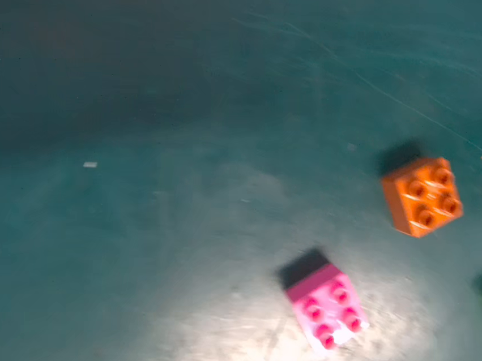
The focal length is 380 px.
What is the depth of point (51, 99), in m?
0.175
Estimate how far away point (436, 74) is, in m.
0.220
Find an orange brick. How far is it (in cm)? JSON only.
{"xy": [421, 188], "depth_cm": 20.3}
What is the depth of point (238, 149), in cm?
19.6
